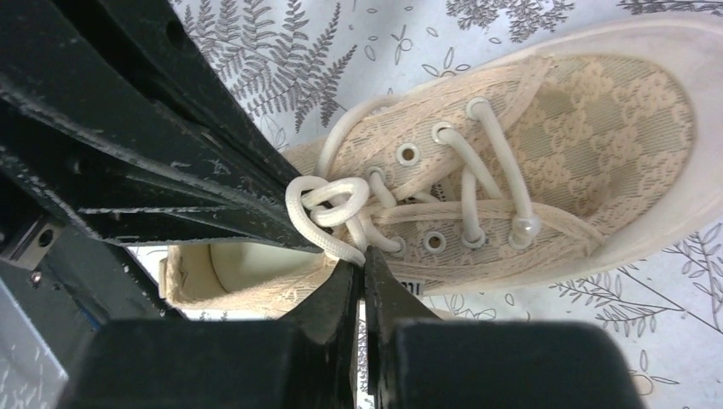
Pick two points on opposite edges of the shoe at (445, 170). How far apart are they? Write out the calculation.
Physical size ~ 8.4 cm
Edge pixels: (419, 87), (482, 289)
Size in the image = sqrt((482 - 419)**2 + (289 - 87)**2) = 212 px
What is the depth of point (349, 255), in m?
0.12
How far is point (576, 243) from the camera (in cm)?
13.0
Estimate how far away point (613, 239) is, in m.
0.13
